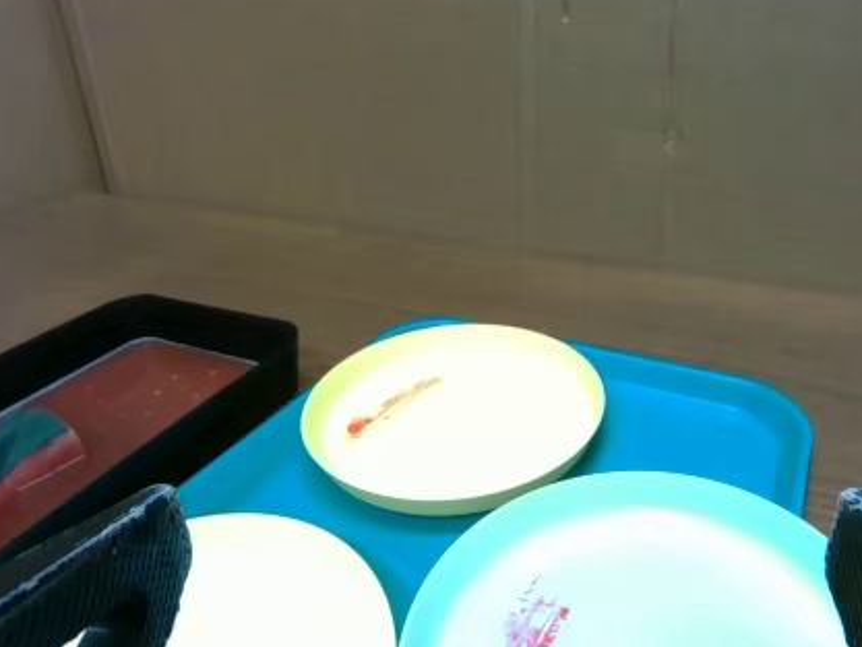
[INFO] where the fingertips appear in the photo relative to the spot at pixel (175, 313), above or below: below
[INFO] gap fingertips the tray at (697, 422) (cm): 34.0
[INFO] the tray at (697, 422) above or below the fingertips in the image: above
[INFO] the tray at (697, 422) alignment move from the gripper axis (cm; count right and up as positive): (+11.6, -17.9)
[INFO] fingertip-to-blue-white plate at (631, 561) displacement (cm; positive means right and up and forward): (+5.7, -17.4, +15.4)
